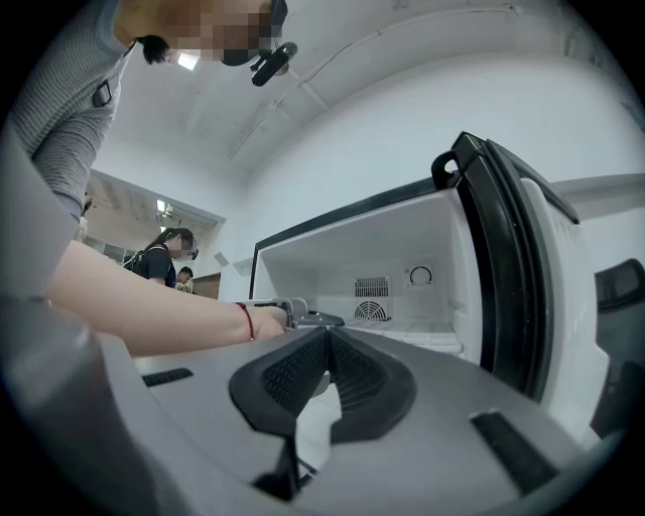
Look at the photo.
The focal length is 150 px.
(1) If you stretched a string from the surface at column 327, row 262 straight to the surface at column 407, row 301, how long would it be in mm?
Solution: 208 mm
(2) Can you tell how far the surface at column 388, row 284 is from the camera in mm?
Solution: 346 mm
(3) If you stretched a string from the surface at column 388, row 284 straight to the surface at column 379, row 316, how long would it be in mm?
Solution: 80 mm
